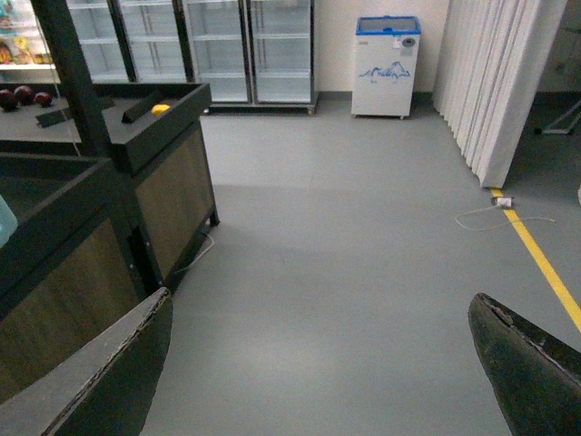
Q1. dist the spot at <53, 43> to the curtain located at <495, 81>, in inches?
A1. about 81.8 inches

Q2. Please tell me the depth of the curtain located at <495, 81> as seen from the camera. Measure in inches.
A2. about 78.3 inches

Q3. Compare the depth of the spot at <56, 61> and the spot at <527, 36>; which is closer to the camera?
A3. the spot at <56, 61>

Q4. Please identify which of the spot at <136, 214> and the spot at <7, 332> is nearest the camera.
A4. the spot at <7, 332>

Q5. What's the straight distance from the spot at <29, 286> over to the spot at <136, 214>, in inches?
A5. about 15.8 inches

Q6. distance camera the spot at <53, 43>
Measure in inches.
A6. about 33.2 inches

